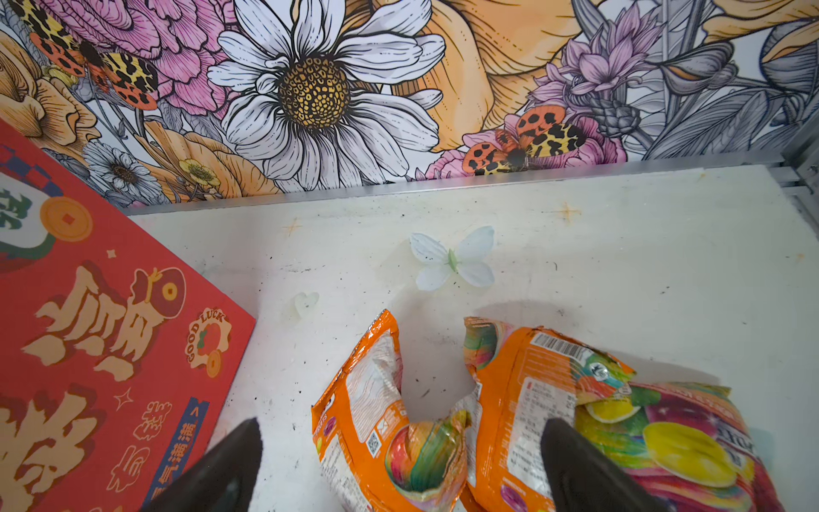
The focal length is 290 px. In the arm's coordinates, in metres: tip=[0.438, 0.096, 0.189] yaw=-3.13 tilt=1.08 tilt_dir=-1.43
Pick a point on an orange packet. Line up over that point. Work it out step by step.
Orange packet: pixel (393, 464)
Where the gripper would land: (438, 456)
Error right in the image ≈ -0.028 m
Error up in the image ≈ -0.003 m
Image right, in the arm's axes = (cos(yaw), sin(yaw)) = (cos(-3.13), sin(-3.13)) = (-1.000, -0.012)
Image up, in the arm's axes = (-sin(yaw), cos(yaw)) = (0.012, -1.000)
Move = error right × image right + error up × image up = -0.028 × (-1.000, -0.012) + (-0.003) × (0.012, -1.000) = (0.028, 0.003) m
Goal = tip + move = (0.438, 0.096) + (0.028, 0.003) = (0.466, 0.099) m
Distance to move = √(0.028² + 0.003²) = 0.028 m
Lined up to begin with (within 0.02 m)? 0.028 ≥ 0.02, so no
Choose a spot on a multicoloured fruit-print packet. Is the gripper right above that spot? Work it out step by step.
Multicoloured fruit-print packet: pixel (669, 431)
Where the gripper would land: (438, 456)
Error right in the image ≈ 0.145 m
Error up in the image ≈ 0.011 m
Image right, in the arm's axes = (cos(yaw), sin(yaw)) = (cos(-3.13), sin(-3.13)) = (-1.000, -0.012)
Image up, in the arm's axes = (-sin(yaw), cos(yaw)) = (0.012, -1.000)
Move = error right × image right + error up × image up = 0.145 × (-1.000, -0.012) + 0.011 × (0.012, -1.000) = (-0.145, -0.013) m
Goal = tip + move = (0.438, 0.096) + (-0.145, -0.013) = (0.293, 0.083) m
Distance to move = √((-0.145)² + (-0.013)²) = 0.146 m
Lined up (within 0.02 m)? 0.146 ≥ 0.02, so no
